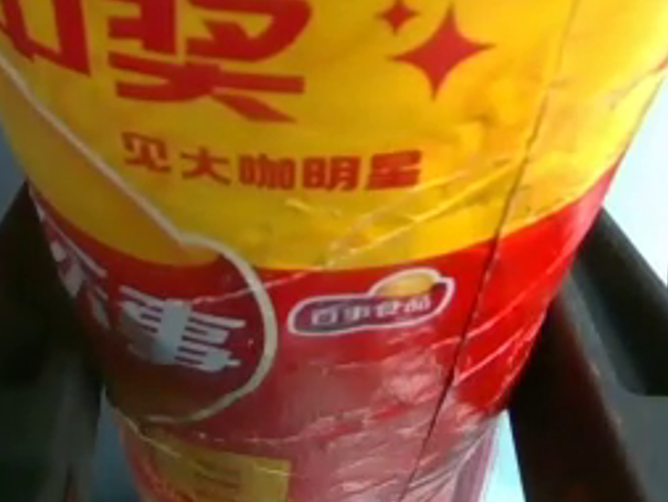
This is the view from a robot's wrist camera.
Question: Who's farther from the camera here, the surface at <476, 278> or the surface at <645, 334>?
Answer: The surface at <645, 334>.

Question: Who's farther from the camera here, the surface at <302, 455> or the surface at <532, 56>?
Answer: The surface at <302, 455>.

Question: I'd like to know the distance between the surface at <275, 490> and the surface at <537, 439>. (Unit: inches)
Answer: Approx. 1.2 in.

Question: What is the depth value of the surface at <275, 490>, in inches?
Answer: Approx. 3.7 in.

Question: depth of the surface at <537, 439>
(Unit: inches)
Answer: Approx. 4.0 in.

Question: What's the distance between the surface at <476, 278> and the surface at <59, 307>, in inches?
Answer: Approx. 1.7 in.

